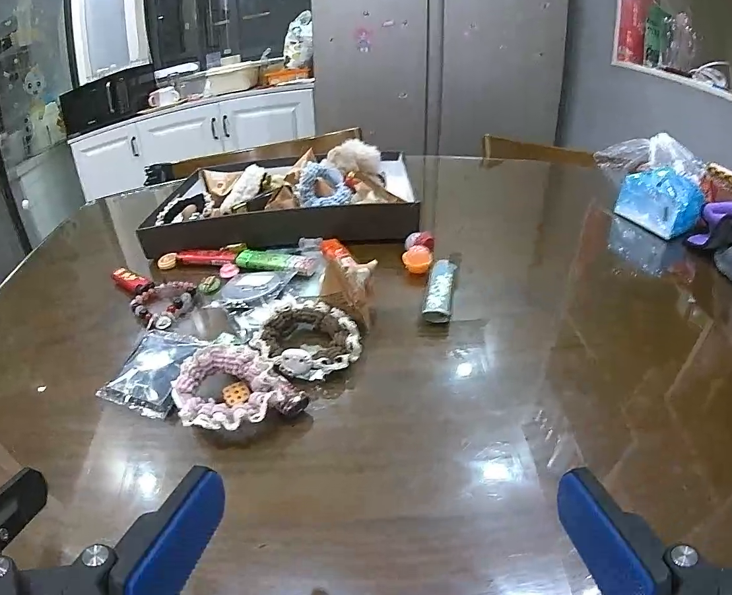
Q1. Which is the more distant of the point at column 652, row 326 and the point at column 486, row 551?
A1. the point at column 652, row 326

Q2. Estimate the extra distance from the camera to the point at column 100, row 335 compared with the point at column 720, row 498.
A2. 16.3 centimetres

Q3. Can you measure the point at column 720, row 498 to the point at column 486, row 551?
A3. 17.1 centimetres

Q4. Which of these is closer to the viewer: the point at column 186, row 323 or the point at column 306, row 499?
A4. the point at column 306, row 499

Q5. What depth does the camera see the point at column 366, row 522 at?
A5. 18.8 centimetres

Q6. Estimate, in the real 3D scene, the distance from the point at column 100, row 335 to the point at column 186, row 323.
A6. 9.7 centimetres

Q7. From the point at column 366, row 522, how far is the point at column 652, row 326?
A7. 30.0 centimetres

